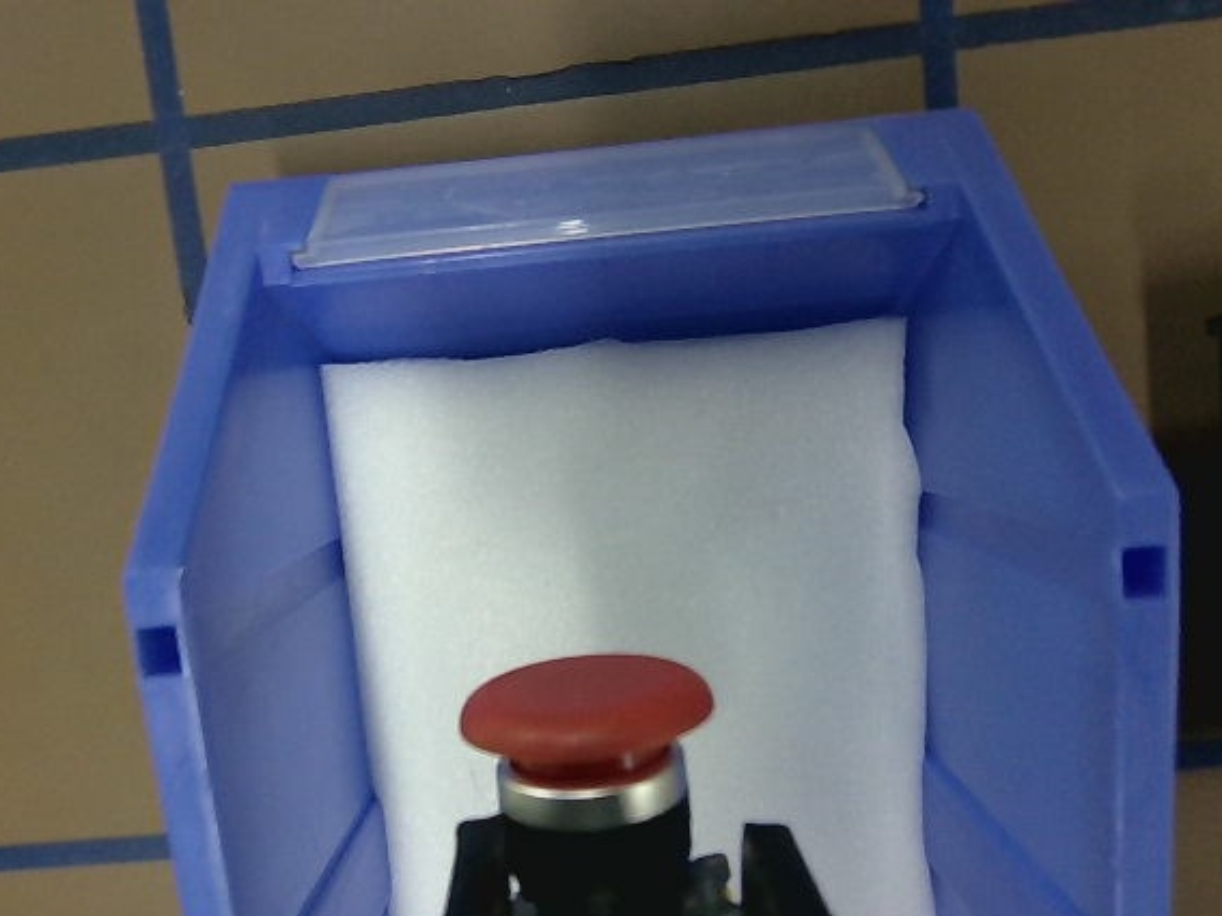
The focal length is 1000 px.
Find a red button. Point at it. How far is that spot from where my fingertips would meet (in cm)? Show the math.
Where the fingertips would meet: pixel (639, 879), depth ≈ 16.0 cm
Red button: pixel (595, 720), depth ≈ 14.5 cm
Ahead = object depth - fingertip depth = 14.5 - 16.0 = -1.5 cm
Right of the fingertips ≈ -0.7 cm
Down from the fingertips ≈ -2.8 cm
Distance = sqrt(ahead^2 + right^2 + down^2) = sqrt((-1.5)^2 + (-0.7)^2 + (-2.8)^2) = 3.3 cm
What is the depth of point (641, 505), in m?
0.296
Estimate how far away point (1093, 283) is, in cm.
31.4
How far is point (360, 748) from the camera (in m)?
0.306
